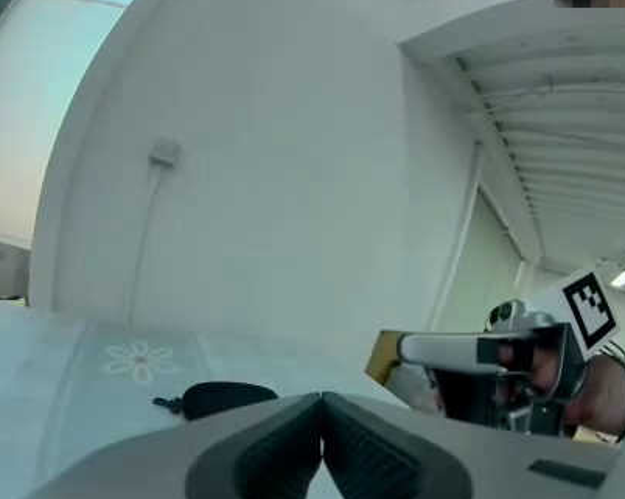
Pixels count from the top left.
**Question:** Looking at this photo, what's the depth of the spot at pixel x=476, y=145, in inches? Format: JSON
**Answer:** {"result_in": 68.3}

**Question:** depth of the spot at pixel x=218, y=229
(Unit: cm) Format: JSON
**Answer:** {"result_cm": 82.4}

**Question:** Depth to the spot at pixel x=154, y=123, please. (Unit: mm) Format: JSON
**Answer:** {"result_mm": 662}

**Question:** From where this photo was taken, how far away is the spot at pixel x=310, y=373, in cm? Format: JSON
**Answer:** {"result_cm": 54.5}

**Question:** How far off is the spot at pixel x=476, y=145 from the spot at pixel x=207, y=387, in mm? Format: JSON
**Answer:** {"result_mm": 2418}

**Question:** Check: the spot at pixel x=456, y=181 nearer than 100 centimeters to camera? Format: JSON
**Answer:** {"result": false}

